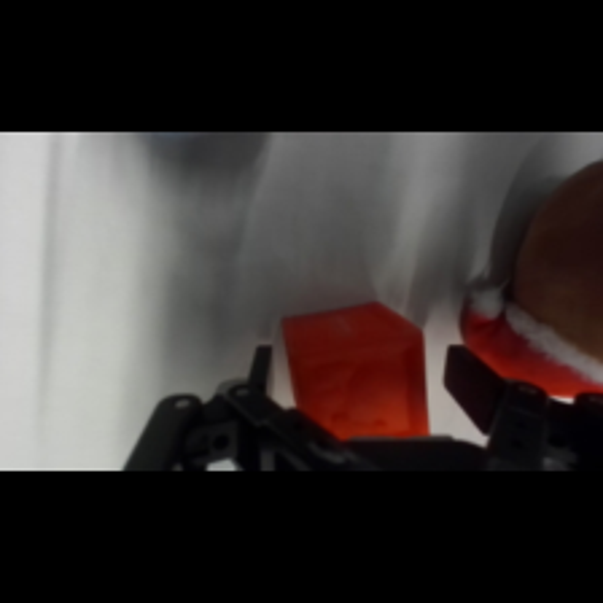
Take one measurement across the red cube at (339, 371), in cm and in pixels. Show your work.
Real span ~ 5.5 cm
Edge pixels: (291, 374), (422, 368)
Span in the image = sqrt((422 - 291)**2 + (374 - 368)**2) = 131 px
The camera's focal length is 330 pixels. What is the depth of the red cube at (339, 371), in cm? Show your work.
Distance = focal length * real span / span in the image = 330 * 5.5 / 131 = 13.9 cm
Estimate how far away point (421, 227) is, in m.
0.170
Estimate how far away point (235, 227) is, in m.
0.158
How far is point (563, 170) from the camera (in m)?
0.173
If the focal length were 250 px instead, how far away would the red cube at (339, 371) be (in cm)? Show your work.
Distance = focal length * real span / span in the image = 250 * 5.5 / 131 = 10.5 cm
